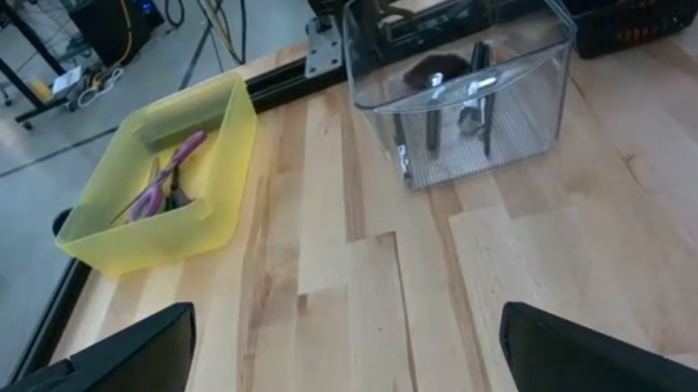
What's the depth to the black basket at (626, 15)?
Options: 38 cm | 12 cm | 6 cm | 21 cm
38 cm
How far must the arm move sideways so the gripper is aligned with the black basket at (626, 15)?
Options: left 26 cm | right 26 cm
right 26 cm
How far above or below the gripper's pointing line is the black basket at (626, 15) in the wrist camera image?
Options: down 11 cm | up 11 cm
up 11 cm
